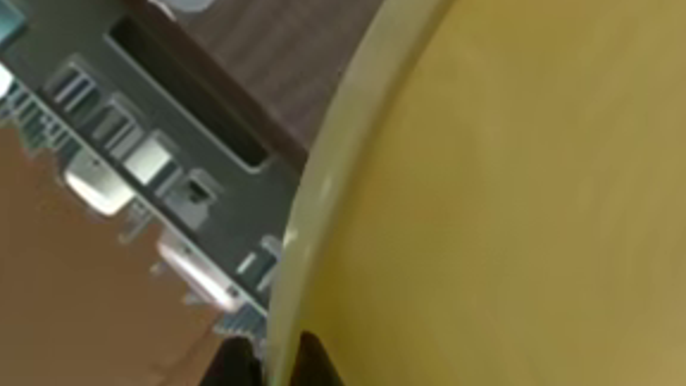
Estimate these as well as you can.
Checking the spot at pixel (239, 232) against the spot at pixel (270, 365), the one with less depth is the spot at pixel (270, 365).
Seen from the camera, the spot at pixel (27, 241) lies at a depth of 1.15 metres.
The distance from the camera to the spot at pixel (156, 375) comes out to 1.21 metres.
